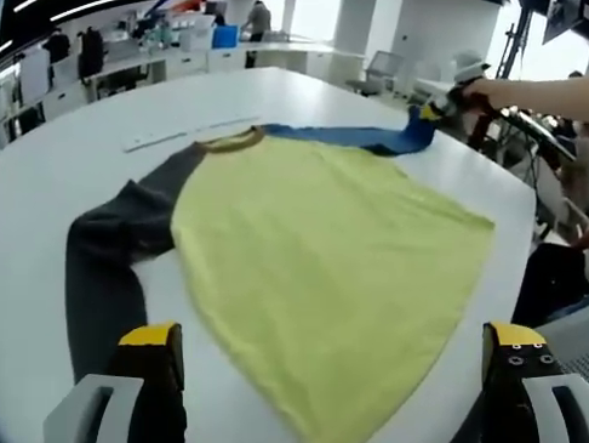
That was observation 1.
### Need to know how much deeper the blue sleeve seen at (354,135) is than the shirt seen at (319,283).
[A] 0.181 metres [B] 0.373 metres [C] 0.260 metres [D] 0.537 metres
[C]

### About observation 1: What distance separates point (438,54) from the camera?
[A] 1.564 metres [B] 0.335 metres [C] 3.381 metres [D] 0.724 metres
[C]

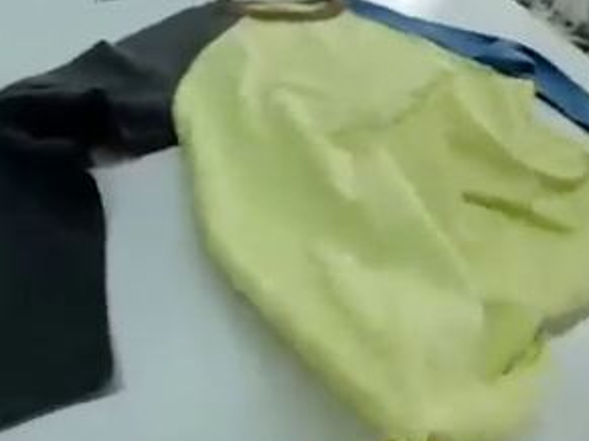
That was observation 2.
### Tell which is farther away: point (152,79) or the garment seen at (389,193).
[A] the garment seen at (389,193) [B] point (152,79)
[B]

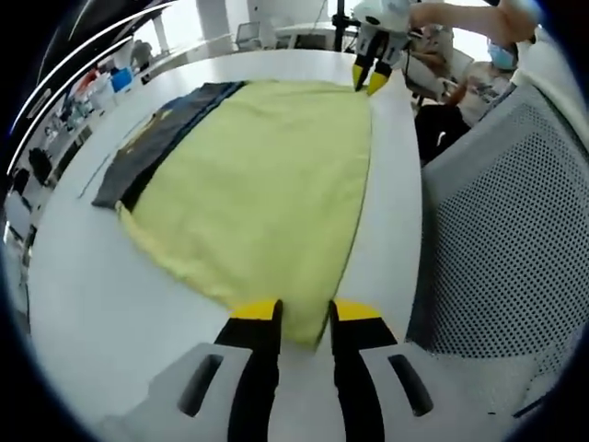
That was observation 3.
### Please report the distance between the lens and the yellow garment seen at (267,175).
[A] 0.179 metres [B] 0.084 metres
[A]

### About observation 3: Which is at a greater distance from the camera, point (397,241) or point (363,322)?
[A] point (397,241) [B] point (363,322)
[A]

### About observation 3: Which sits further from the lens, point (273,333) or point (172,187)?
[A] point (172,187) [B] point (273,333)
[A]

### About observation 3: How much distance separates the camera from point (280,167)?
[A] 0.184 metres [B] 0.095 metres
[A]

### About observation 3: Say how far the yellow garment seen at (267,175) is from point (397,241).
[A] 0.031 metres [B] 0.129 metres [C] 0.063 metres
[B]

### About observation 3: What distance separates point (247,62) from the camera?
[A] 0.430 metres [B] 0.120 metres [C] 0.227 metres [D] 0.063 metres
[A]

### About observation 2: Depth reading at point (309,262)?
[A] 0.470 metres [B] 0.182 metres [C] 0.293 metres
[B]

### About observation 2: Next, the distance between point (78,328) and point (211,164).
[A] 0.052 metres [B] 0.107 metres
[B]

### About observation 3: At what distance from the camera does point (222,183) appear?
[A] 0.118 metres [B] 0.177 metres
[B]

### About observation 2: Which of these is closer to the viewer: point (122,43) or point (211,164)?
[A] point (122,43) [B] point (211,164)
[B]

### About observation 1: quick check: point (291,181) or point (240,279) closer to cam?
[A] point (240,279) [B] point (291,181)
[A]

